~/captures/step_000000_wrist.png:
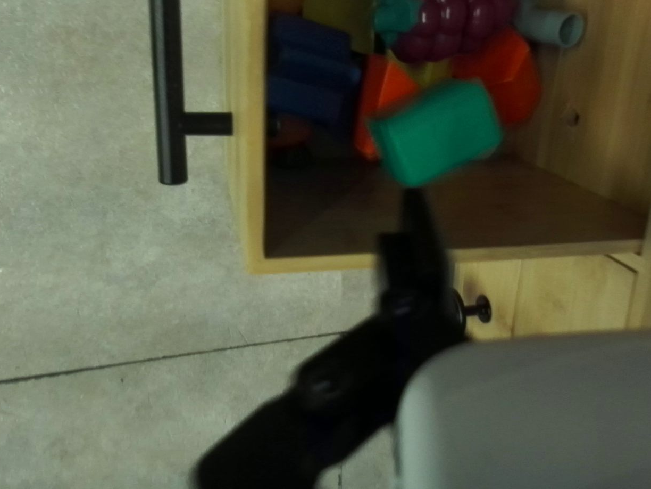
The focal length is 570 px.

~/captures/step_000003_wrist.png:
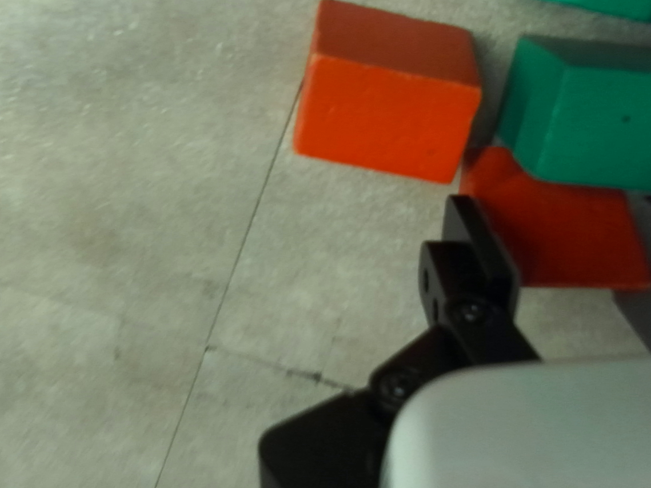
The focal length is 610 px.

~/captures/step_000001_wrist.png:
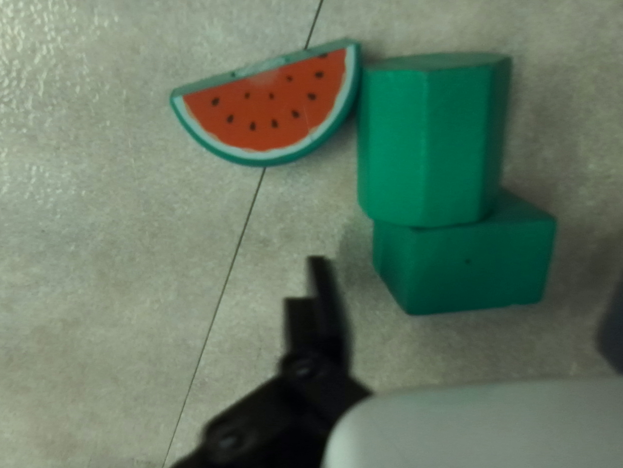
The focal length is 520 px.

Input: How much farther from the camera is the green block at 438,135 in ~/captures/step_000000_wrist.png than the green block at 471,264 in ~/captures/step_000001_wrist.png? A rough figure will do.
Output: 0.10 meters
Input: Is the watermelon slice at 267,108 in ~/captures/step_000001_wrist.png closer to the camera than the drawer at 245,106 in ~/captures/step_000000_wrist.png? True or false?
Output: true
